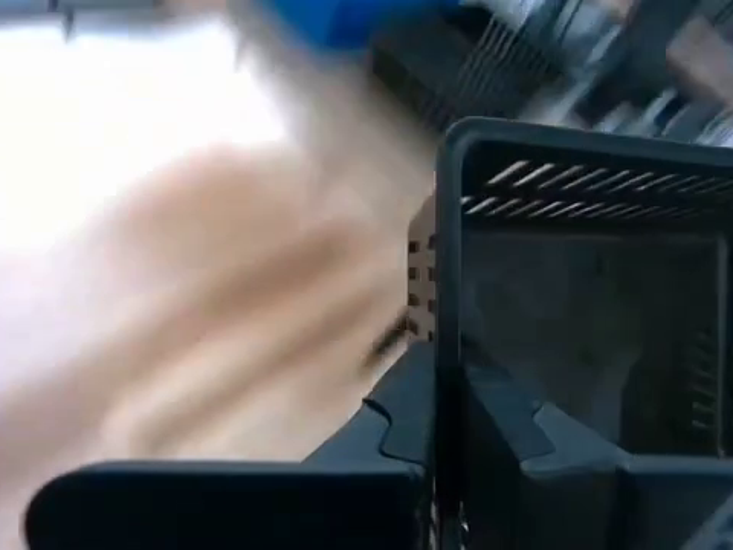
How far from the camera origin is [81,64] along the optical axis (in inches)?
16.75

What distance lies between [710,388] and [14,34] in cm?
54.2

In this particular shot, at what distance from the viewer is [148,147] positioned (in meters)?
0.404

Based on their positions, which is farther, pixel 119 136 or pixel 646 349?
pixel 119 136

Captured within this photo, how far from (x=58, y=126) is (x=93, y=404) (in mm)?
221

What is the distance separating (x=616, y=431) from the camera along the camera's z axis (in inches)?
7.52

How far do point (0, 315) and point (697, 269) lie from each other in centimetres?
36.6

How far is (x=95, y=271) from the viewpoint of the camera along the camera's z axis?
333 mm

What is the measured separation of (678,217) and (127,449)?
296 mm

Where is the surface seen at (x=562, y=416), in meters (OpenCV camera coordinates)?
(0.028, 0.020, 0.067)

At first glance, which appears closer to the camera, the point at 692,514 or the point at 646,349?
the point at 692,514

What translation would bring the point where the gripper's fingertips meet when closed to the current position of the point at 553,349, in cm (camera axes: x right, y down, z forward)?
(5.6, 0.9, 8.0)

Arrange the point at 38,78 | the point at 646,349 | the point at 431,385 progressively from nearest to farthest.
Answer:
the point at 431,385, the point at 646,349, the point at 38,78

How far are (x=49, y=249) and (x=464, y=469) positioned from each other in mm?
337

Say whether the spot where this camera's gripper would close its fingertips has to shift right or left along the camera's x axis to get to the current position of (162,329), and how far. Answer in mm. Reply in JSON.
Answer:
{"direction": "left", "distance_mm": 149}

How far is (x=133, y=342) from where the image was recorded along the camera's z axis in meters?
0.319

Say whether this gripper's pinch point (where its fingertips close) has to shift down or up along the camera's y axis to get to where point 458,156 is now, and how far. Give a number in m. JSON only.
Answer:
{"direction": "up", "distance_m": 0.044}

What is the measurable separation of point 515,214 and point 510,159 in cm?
5.8

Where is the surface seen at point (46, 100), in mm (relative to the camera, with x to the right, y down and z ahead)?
(-245, -134, 395)

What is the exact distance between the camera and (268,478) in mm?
34

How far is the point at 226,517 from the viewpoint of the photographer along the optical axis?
0.034 metres

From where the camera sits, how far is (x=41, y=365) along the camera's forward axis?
0.294 metres

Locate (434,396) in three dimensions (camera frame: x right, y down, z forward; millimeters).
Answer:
(11, 19, 76)

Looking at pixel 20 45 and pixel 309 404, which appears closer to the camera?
pixel 309 404

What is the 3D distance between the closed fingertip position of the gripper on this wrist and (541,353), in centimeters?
9.4

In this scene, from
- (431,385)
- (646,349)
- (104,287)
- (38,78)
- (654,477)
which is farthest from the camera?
(38,78)

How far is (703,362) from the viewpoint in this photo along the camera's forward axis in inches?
7.87
